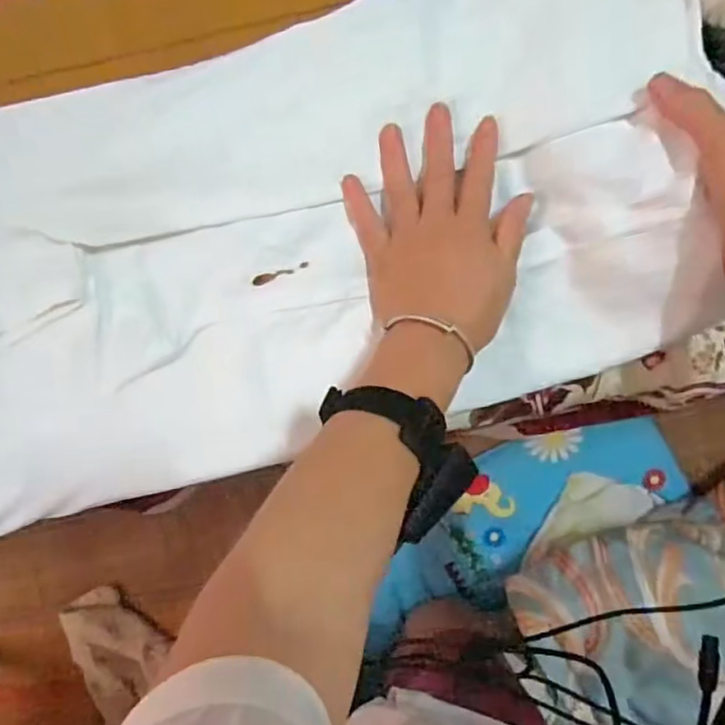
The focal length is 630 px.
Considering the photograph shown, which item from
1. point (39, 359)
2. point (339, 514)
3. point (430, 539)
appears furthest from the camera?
point (430, 539)

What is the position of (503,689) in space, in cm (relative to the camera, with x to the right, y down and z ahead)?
(14.0, 33.9, 66.4)

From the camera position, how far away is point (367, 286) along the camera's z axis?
46.9cm

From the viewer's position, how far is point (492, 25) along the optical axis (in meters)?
0.450

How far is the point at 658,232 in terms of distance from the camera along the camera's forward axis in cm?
42.9

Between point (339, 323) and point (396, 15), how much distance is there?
214mm

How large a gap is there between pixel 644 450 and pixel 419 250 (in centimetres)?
60.3

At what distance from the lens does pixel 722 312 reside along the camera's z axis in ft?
1.455

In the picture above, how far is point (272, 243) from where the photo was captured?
45.9cm

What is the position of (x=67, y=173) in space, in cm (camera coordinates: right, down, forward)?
(-22.0, -13.9, 44.7)

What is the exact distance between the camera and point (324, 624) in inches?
11.27

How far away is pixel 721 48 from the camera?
17.96 inches

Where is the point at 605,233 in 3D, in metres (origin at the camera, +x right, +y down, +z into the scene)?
(0.152, -0.082, 0.444)

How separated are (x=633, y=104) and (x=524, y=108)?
6.5 cm

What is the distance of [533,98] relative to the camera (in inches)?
18.08

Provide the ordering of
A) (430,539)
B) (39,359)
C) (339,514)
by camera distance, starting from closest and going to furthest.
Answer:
1. (339,514)
2. (39,359)
3. (430,539)

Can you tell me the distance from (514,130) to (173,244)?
0.822ft

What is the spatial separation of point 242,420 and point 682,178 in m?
0.315

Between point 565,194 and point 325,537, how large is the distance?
293 mm

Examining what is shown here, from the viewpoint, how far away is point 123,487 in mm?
442

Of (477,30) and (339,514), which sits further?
(477,30)

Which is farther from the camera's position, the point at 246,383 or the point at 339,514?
the point at 246,383

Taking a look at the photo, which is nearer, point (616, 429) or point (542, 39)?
point (542, 39)
